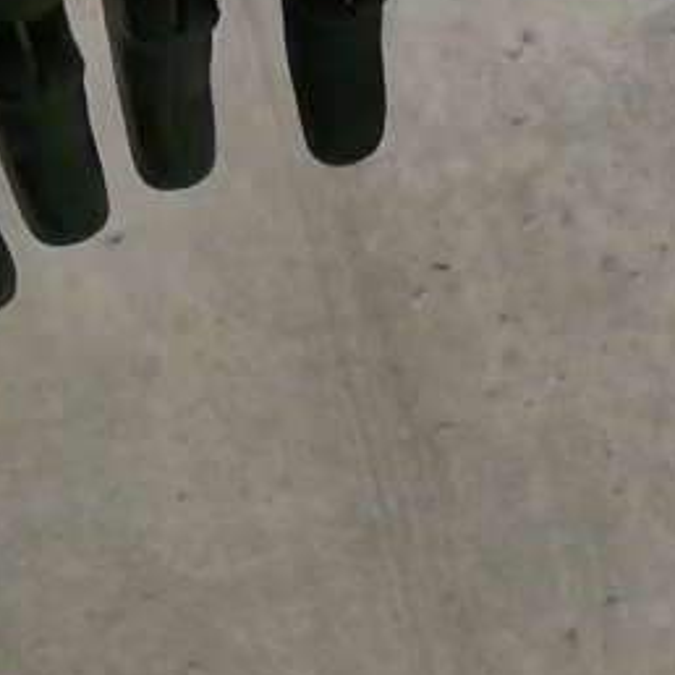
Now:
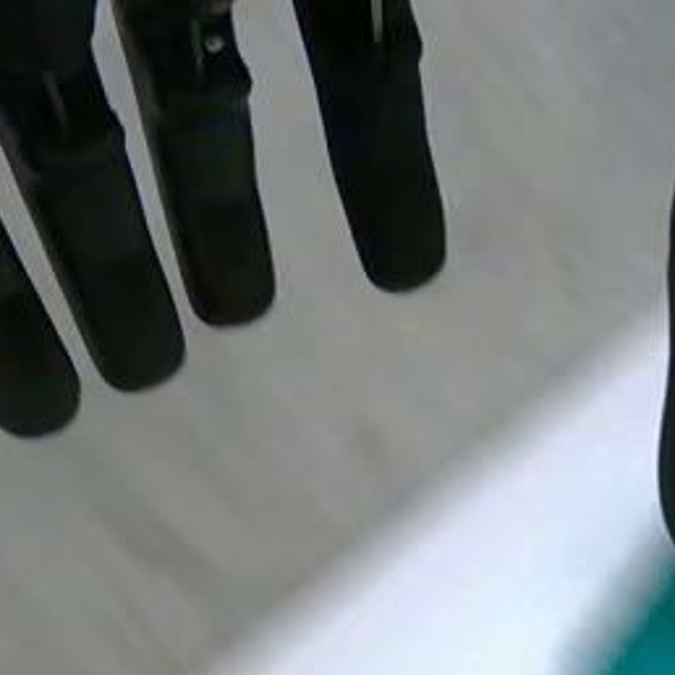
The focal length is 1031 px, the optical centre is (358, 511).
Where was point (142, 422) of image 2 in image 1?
[525, 609]
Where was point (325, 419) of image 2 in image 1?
out of view
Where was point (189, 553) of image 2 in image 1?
out of view
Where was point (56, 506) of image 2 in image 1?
[422, 663]
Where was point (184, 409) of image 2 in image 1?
[567, 608]
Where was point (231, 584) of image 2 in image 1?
out of view
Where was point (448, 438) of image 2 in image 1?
out of view
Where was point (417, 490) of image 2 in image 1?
out of view
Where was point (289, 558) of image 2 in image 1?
out of view
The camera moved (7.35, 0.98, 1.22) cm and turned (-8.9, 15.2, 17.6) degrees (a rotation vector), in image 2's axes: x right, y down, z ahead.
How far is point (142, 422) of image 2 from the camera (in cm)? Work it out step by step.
In image 1: (525, 609)
Lens distortion: small
Corrected for the turn = (525, 609) rotated by (8.9, -15.2, -17.6) degrees = (250, 437)
Parallax in x = 250 - 142 = 108 px
Pixels from centre = 250 - 358 = -108 px
Depth = (focal length * move right - pixels from centre * move ahead) / parallax = (1031 * 7.35 - (-108) * 1.22) / 108 = (7577.85 - (-131.76)) / 108 = 7709.61 / 108 = 71.4 cm
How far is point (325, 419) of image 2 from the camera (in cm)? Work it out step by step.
In image 1: out of view, so can't triangulate
Depth by eye ~ 78.1 cm
